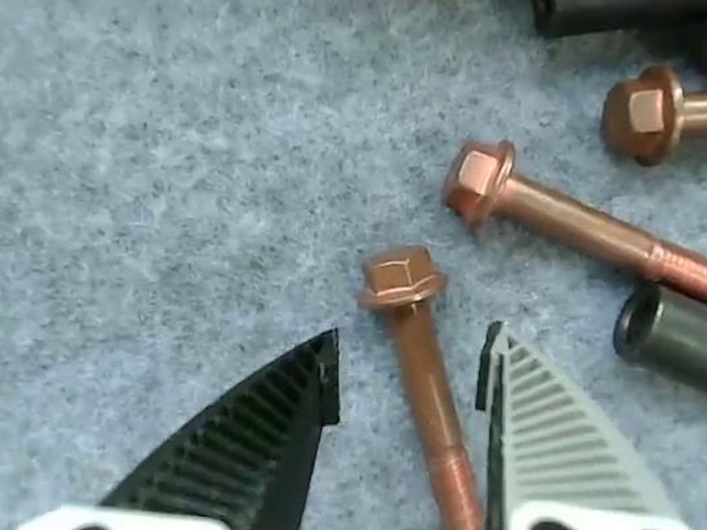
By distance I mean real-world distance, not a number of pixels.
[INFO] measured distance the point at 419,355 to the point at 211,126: 6.7 cm
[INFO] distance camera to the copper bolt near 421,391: 12.9 cm
